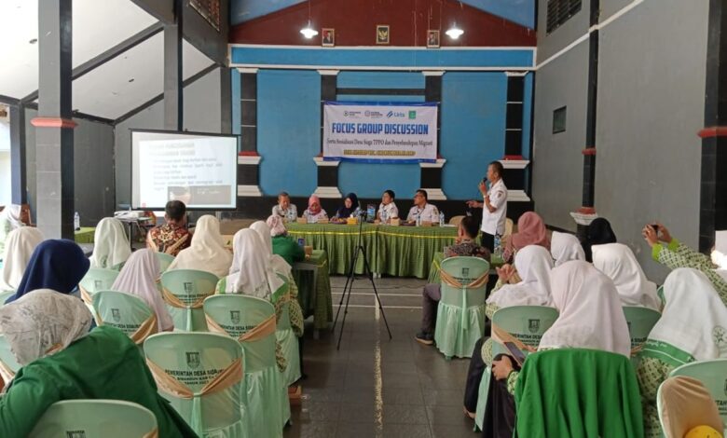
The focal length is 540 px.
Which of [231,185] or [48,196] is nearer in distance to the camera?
[48,196]

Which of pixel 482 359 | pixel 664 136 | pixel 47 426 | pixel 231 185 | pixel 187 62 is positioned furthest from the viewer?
pixel 187 62

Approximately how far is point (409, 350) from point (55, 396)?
135 inches

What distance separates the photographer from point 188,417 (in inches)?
84.9

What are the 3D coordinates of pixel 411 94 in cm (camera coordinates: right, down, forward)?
(90, -233, 1017)

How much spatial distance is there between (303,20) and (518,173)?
495 cm

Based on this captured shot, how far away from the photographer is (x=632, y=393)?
5.80ft

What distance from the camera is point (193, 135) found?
6.73 m

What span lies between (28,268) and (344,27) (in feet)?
29.3

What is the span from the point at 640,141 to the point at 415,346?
3.69 meters

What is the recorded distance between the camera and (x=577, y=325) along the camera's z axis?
1.94 metres

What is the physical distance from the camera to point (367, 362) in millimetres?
4168

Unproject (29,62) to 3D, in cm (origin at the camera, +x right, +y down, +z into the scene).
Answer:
(-446, -208, 725)

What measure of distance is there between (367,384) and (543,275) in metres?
1.47

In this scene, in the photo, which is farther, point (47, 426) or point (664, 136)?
point (664, 136)

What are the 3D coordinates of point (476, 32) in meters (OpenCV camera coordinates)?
(2.10, -3.46, 10.07)

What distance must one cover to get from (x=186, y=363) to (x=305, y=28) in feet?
29.3

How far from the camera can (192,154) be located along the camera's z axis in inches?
264

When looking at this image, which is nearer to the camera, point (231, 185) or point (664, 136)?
point (664, 136)

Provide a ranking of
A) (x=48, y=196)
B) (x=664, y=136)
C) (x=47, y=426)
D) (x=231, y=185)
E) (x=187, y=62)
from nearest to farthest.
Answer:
(x=47, y=426), (x=48, y=196), (x=664, y=136), (x=231, y=185), (x=187, y=62)

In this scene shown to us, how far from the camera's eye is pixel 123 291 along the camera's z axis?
9.37 feet

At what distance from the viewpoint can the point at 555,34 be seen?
895 cm

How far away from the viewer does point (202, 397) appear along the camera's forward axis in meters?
2.13
